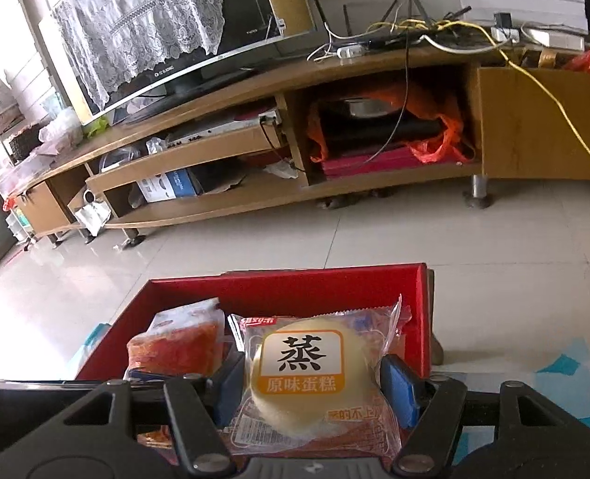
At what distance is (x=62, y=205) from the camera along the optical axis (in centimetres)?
121.8

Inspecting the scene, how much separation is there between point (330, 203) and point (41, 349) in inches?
40.28

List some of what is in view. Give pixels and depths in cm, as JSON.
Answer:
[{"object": "cake packet", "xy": [306, 370], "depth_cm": 12.2}]

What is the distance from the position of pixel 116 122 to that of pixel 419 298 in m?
1.404

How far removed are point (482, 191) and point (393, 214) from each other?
23.1 centimetres

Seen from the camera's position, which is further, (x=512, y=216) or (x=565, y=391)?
(x=512, y=216)

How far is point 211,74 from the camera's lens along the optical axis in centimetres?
100.2

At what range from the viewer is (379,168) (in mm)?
742

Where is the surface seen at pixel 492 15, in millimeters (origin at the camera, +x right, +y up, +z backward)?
(499, 614, -669)

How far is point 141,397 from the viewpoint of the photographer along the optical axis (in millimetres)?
81

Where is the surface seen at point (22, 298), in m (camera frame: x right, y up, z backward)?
(-1.290, -0.229, -1.249)

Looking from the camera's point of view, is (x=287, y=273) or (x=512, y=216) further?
(x=512, y=216)

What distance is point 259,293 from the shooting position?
1.007ft

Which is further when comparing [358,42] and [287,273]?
[358,42]

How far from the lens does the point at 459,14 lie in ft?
2.195

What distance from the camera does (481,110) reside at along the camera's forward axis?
0.556 m

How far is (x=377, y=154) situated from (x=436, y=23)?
1.230ft

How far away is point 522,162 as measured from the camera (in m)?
0.582
